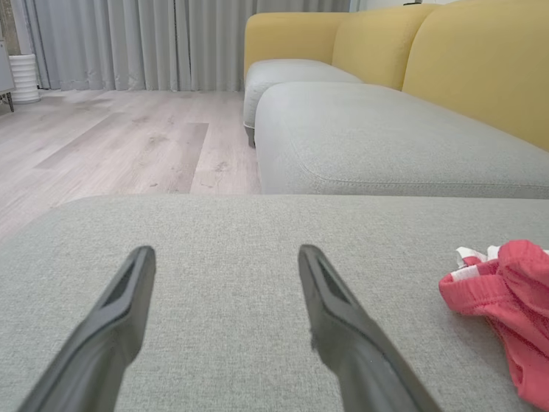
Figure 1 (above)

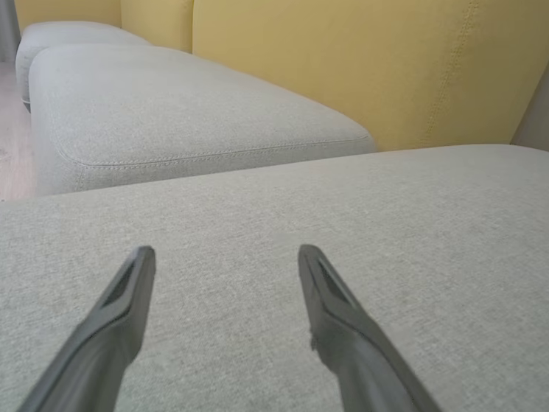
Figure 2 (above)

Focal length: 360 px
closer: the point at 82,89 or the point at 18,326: point at 18,326
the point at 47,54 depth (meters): 1.0
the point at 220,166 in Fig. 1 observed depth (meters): 1.6
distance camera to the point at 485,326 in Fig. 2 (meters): 0.2
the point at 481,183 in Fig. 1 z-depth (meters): 0.6
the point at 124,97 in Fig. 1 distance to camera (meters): 3.1
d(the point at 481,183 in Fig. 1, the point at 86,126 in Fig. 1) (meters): 2.2
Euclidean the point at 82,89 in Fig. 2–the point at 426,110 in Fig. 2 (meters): 0.6
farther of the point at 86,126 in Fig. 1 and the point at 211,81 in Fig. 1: point at 211,81 in Fig. 1
